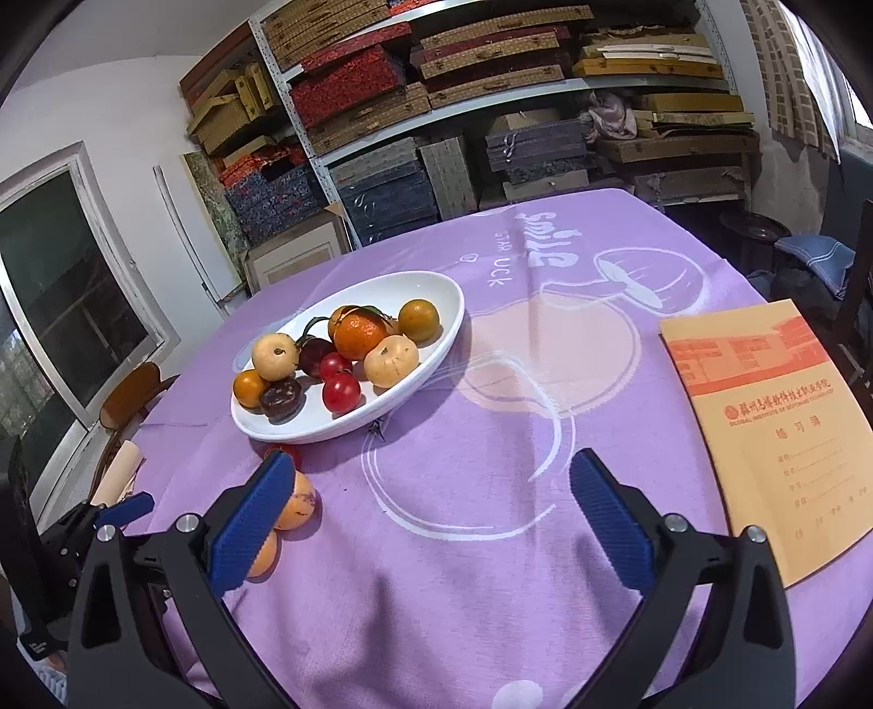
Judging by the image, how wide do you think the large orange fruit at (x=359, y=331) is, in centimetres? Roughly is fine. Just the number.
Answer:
5
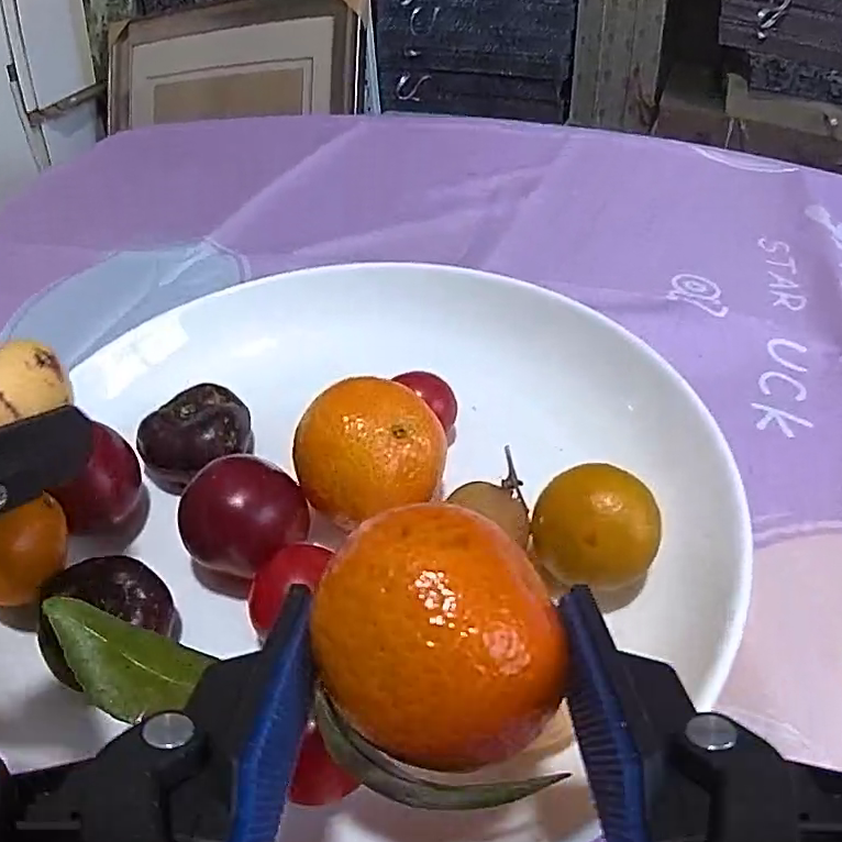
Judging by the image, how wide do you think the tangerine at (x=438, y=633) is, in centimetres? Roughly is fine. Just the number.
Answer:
4
